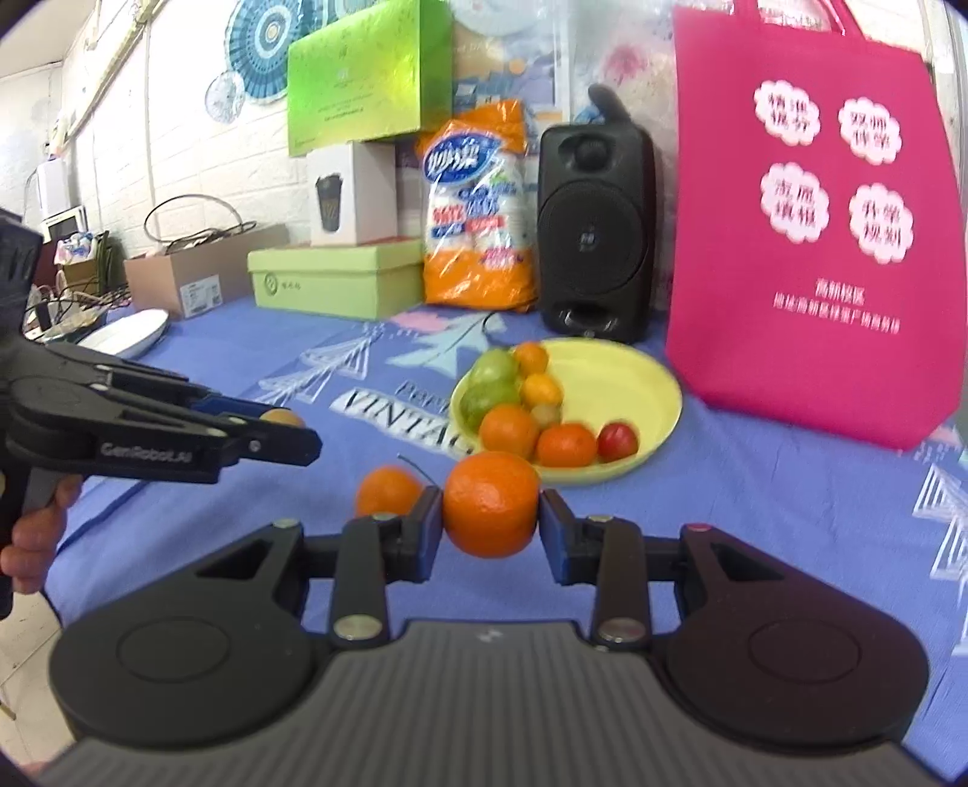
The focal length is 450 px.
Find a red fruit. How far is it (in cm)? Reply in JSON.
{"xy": [616, 438], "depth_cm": 29.2}
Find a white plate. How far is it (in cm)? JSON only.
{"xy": [112, 342], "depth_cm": 55.2}
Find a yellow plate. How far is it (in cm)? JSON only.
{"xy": [610, 381], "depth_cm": 39.9}
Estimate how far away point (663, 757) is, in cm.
3.3
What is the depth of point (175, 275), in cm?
60.4
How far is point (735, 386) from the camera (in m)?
0.328
